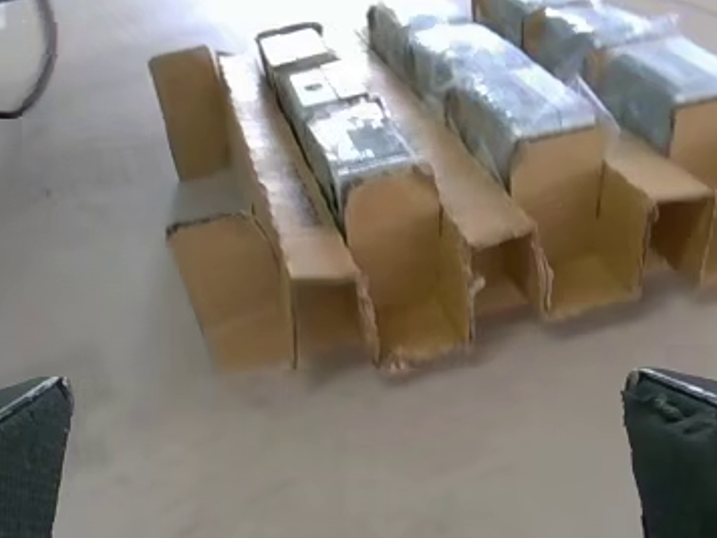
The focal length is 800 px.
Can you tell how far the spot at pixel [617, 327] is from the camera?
21.5 cm
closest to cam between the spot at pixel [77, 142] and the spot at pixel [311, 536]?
the spot at pixel [311, 536]
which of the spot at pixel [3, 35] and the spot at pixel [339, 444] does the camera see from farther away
the spot at pixel [3, 35]
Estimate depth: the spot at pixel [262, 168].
24.3 cm
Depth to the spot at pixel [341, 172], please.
20.6 cm
